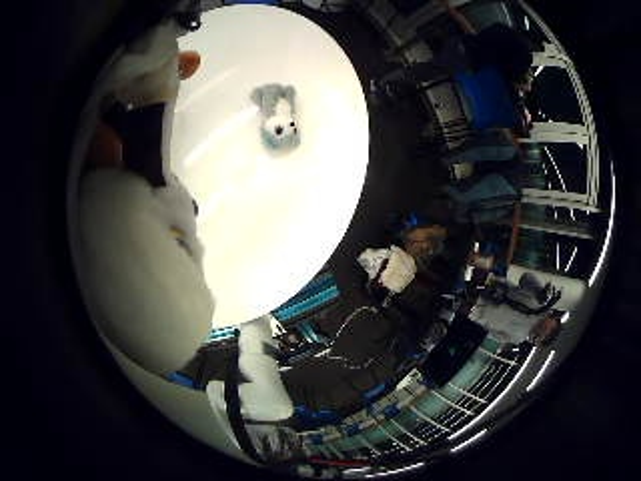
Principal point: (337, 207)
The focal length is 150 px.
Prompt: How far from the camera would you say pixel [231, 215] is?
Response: About 28.2 cm

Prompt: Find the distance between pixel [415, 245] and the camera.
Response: About 100.5 cm

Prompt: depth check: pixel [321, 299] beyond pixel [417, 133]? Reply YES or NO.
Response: NO

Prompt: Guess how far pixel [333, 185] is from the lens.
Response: About 37.6 cm

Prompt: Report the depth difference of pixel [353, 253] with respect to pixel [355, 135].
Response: About 89.5 cm

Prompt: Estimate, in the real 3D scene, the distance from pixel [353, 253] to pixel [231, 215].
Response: About 113.8 cm

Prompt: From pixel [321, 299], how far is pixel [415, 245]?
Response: About 82.8 cm

